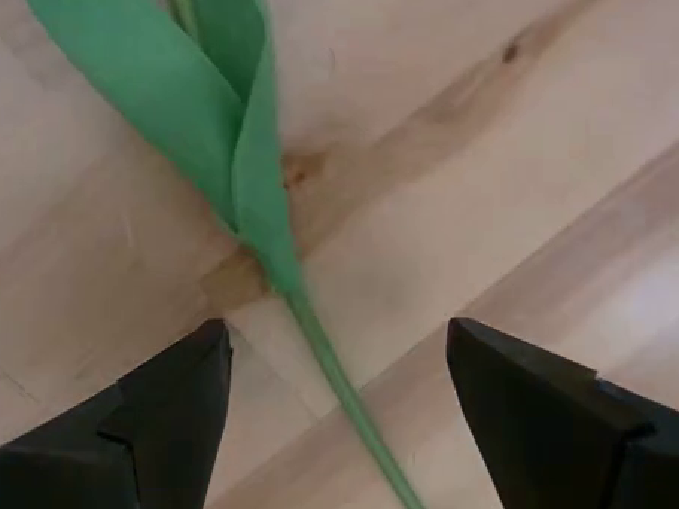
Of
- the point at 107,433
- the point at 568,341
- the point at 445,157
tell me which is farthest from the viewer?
the point at 568,341

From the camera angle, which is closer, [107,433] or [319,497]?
[107,433]

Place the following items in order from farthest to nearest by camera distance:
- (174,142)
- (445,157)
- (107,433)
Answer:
(445,157)
(174,142)
(107,433)

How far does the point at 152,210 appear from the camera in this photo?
0.10 meters

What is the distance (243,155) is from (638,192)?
102 mm

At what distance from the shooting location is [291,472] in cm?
12.1

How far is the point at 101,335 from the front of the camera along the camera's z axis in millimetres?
98

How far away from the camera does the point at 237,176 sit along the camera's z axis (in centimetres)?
8.9

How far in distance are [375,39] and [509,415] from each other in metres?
0.08

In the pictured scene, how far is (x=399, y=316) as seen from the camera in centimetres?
11.9

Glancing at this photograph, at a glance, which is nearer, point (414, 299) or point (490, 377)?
point (490, 377)

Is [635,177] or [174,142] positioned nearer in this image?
[174,142]

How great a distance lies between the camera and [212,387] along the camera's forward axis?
90mm

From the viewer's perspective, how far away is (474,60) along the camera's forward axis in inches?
4.23

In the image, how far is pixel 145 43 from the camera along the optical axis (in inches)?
3.05

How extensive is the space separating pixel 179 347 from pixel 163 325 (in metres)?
0.02

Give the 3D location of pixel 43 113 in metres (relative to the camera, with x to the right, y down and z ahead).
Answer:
(-0.055, -0.026, 0.085)

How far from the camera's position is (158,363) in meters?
0.08

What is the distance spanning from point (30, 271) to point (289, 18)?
0.07m

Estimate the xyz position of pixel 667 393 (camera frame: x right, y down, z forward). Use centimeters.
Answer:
(9.8, 4.2, 15.3)

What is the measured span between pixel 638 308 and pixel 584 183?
42 mm

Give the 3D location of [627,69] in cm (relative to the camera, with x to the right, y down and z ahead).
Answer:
(6.7, -4.3, 11.9)

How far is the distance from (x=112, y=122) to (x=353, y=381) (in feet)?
0.26
